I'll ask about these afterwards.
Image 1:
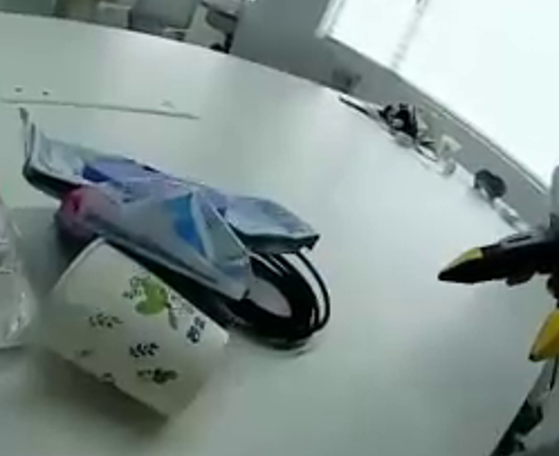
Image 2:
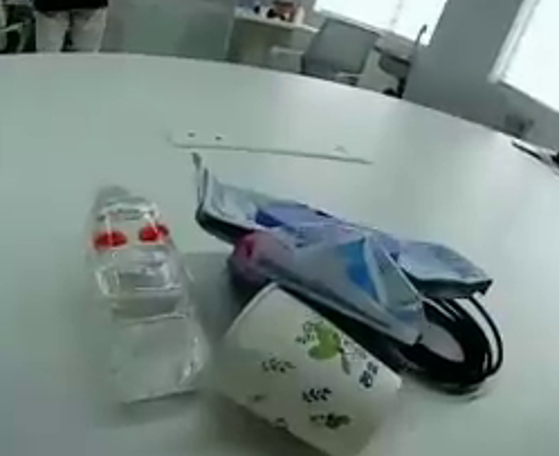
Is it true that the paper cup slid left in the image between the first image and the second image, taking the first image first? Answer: no
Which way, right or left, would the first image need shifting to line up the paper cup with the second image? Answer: right
